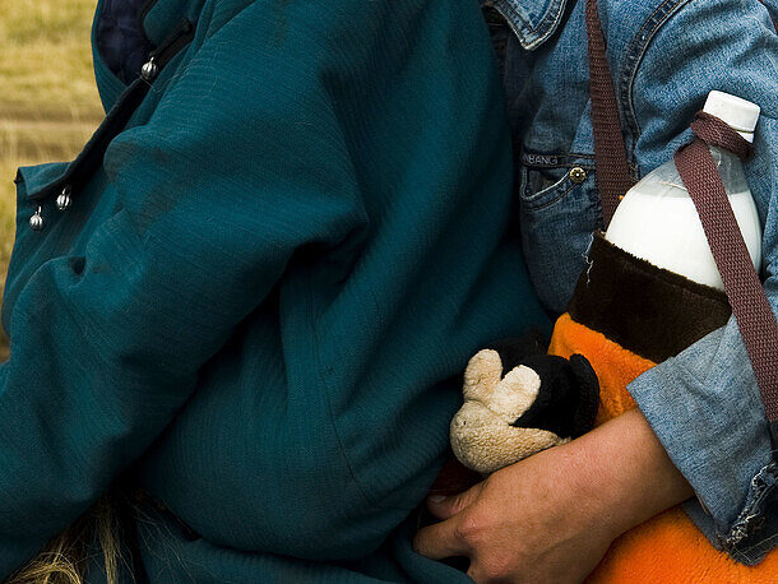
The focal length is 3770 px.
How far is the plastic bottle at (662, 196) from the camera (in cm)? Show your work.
Edges: (713, 91), (714, 289)
True size ≈ 10.0 cm
Apparent size = sqrt((714 - 713)^2 + (289 - 91)^2) = 198 px
Depth = focal length * true size / apparent size = 3770 * 10.0 / 198 = 190.4 cm
